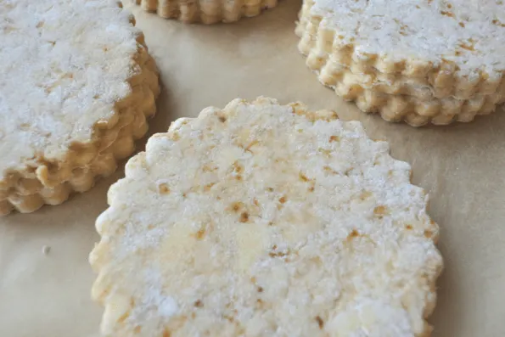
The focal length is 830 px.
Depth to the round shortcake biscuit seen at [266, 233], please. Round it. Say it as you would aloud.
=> Seventeen centimetres
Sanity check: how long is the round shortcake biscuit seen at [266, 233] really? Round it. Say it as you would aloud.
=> Seven centimetres
